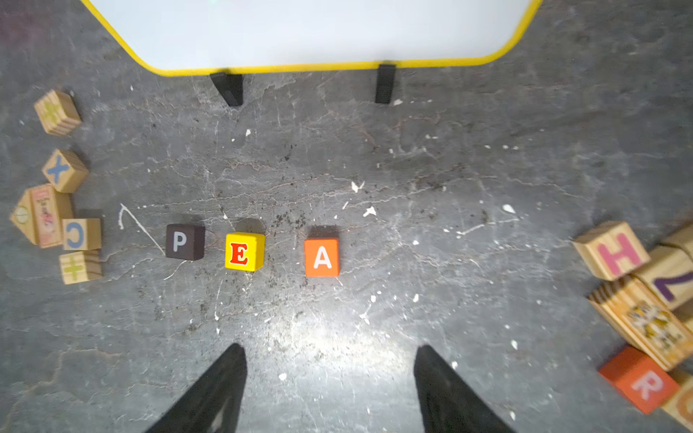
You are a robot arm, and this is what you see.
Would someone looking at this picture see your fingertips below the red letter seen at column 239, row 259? Yes.
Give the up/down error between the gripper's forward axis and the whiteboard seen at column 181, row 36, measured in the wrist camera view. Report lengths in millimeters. Up 120 millimeters.
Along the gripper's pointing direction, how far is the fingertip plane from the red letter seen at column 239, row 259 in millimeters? 112 millimeters.
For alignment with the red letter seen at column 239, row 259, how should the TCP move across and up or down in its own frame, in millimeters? Left 85 millimeters, then down 39 millimeters.
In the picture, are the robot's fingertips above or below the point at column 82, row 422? Above.
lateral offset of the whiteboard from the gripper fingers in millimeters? Left 118 millimeters.
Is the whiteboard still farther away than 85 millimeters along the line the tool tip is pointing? Yes.
